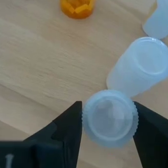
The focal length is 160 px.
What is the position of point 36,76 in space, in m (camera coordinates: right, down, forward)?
(-0.045, -0.007, 0.153)

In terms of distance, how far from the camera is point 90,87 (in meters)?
0.154

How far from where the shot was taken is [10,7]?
0.171m

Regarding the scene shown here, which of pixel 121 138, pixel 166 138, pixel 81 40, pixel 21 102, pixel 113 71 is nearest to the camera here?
pixel 166 138

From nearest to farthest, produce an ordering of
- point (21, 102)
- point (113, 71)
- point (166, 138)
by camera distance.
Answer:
point (166, 138) < point (113, 71) < point (21, 102)

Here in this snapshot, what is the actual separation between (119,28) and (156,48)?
8.5cm

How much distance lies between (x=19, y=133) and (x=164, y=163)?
0.844ft

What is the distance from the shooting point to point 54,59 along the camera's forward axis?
0.159 metres

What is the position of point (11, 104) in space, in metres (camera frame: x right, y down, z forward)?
(-0.127, 0.035, 0.285)

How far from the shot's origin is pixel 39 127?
278 mm

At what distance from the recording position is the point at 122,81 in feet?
0.396

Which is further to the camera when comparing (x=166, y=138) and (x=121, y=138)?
(x=121, y=138)

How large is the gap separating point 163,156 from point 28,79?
0.415ft

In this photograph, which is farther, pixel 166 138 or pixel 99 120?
pixel 99 120

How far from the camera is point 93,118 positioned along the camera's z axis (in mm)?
89

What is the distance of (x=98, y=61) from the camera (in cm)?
16.2

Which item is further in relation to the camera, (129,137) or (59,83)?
(59,83)

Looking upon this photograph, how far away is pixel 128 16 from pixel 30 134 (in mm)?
235

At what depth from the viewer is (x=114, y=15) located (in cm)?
18.0

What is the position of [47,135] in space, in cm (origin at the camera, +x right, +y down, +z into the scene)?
(-1.4, 2.0, 6.2)

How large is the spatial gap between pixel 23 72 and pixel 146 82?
11.0 centimetres

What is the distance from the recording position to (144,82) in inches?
4.07

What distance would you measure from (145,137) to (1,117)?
264 millimetres
